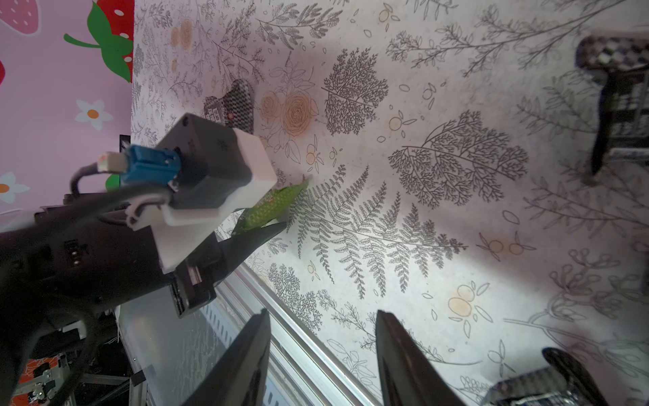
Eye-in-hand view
1. How far must the end effector move forward until its tips are level with the green cookie at pixel (x=277, y=204) (inches)?
4.9 inches
2. how far ahead along the gripper direction is the black cookie at pixel (x=232, y=105)
Report lengths in inches.
8.4 inches
3. Where is the green cookie at pixel (x=277, y=204) left-right relative to the gripper fingers, and how far (inches)?
1.6 inches left
